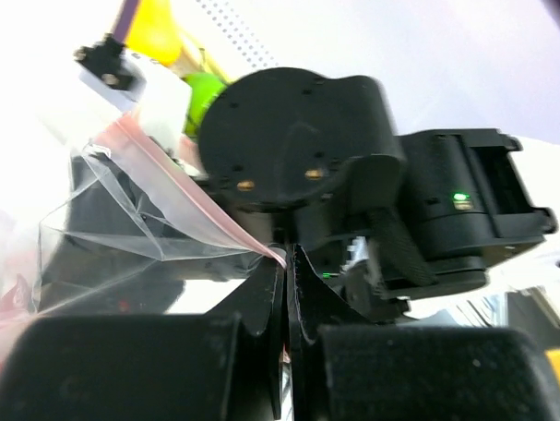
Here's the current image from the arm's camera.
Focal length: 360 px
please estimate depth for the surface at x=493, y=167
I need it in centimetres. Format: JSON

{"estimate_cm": 17.8}

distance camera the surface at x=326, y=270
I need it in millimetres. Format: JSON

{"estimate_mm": 189}

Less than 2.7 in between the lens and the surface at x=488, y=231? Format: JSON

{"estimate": false}

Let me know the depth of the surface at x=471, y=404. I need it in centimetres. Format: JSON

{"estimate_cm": 2.9}

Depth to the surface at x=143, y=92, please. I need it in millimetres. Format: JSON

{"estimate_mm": 189}

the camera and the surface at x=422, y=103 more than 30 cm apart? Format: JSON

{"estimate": true}

